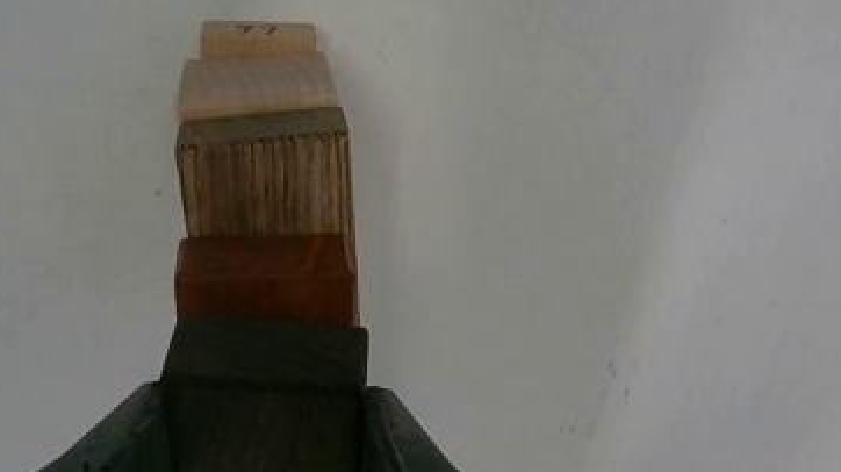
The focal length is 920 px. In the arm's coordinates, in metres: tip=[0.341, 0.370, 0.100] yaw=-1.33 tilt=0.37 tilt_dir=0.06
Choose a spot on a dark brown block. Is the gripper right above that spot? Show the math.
Dark brown block: at (263, 396)
Going straight down, the gripper lands at: (267, 401)
Offset right in the image: about -0.001 m
Offset up in the image: about 0.008 m
Image right, in the arm's axes = (cos(yaw), sin(yaw)) = (cos(-1.33), sin(-1.33)) = (0.238, -0.971)
Image up, in the arm's axes = (-sin(yaw), cos(yaw)) = (0.971, 0.238)
Move = offset right * image right + offset up * image up = -0.001 * (0.238, -0.971) + 0.008 * (0.971, 0.238) = (0.008, 0.003) m
Target = tip + move = (0.341, 0.370) + (0.008, 0.003) = (0.349, 0.373) m
Length of the move = sqrt(0.008^2 + 0.003^2) = 0.009 m
Lined up (within 0.02 m)? 0.009 < 0.02, so yes
